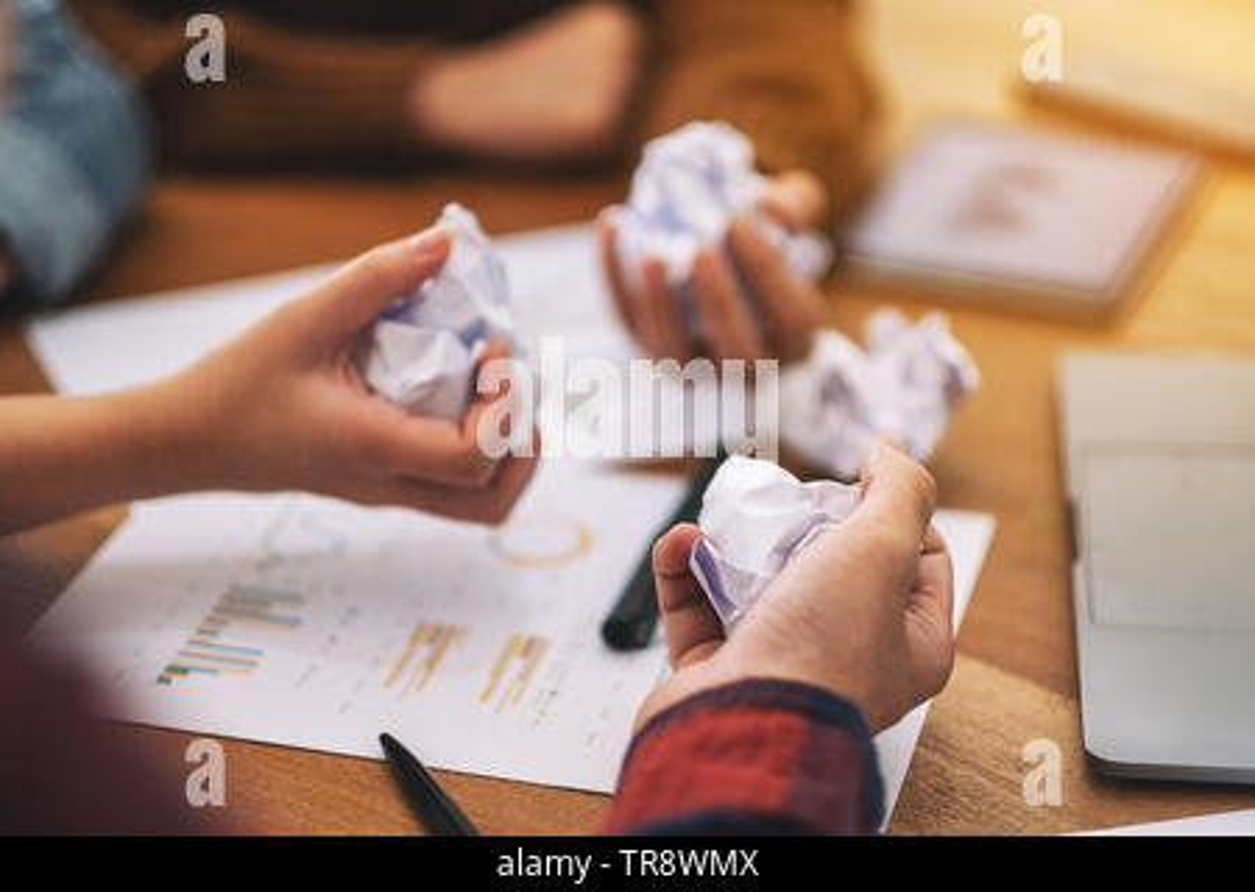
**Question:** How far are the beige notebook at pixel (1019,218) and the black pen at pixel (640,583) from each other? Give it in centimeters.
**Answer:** 38.5 centimeters

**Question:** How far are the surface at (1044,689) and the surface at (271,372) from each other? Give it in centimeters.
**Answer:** 32.8 centimeters

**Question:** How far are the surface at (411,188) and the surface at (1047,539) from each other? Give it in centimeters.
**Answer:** 49.9 centimeters

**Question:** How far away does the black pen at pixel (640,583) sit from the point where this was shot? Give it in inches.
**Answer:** 32.0 inches

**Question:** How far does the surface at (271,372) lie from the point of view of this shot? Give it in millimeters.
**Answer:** 806 millimeters

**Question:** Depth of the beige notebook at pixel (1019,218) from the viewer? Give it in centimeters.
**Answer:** 108.5 centimeters

